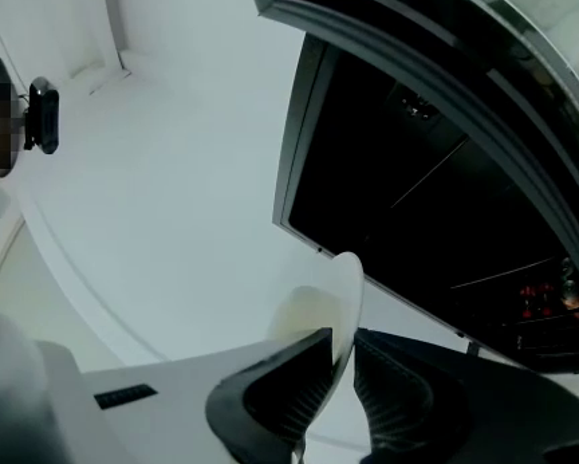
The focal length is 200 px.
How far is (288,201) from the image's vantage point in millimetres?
301

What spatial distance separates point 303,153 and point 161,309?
654 mm

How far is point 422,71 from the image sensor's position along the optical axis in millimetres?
52

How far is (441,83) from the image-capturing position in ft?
0.165

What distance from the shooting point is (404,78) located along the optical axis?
59mm

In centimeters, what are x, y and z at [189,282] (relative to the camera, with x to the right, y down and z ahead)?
(-31.8, 15.4, 63.2)

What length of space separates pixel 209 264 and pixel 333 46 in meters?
0.656

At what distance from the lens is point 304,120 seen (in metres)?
0.174

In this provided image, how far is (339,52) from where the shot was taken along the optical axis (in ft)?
0.363

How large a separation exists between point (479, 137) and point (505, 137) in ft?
0.036

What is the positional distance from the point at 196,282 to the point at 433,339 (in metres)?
0.876

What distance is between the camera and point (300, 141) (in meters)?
0.197

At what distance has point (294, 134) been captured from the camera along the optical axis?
0.195 m

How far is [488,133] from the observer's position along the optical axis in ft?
0.163

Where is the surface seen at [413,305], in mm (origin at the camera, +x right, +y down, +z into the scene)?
(240, 149, 340)

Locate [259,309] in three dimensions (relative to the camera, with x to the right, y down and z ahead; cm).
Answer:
(-9.8, 23.5, 61.8)

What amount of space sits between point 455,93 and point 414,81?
16 millimetres
